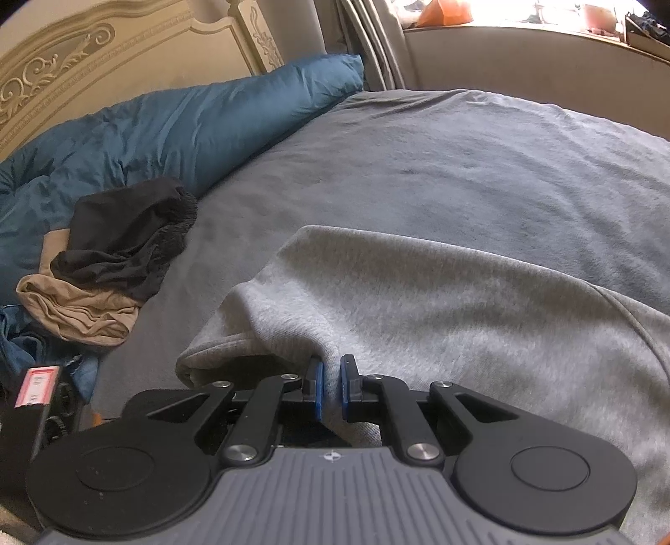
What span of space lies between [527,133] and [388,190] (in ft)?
0.924

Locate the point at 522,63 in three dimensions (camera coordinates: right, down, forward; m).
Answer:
(0.757, -0.906, 0.836)

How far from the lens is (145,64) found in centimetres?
74.9

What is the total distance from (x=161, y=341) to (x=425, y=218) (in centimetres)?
35.1

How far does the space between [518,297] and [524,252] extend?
0.082 metres

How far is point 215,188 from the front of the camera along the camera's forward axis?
2.008ft

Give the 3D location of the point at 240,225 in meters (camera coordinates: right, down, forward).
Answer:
(-0.145, -0.099, 0.462)

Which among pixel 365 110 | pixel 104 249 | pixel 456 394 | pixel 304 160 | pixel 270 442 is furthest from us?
pixel 365 110

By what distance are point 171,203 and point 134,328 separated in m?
0.237

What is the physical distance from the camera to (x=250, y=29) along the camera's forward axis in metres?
0.911

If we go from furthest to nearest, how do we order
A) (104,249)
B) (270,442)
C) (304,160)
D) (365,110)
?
1. (365,110)
2. (304,160)
3. (104,249)
4. (270,442)

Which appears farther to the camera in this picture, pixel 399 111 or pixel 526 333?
pixel 399 111

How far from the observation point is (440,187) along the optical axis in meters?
0.363

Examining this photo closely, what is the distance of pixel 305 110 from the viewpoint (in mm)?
704

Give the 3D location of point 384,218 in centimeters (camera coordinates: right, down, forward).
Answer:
(5.9, -8.4, 35.6)

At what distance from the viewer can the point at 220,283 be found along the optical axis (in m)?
0.380

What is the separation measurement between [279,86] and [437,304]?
0.727 metres

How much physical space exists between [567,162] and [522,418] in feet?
1.424

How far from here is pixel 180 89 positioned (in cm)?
73.3

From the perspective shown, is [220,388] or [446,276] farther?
[446,276]

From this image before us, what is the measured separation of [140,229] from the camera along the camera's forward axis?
471mm

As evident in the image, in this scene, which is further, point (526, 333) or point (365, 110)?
point (365, 110)

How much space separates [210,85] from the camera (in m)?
0.777
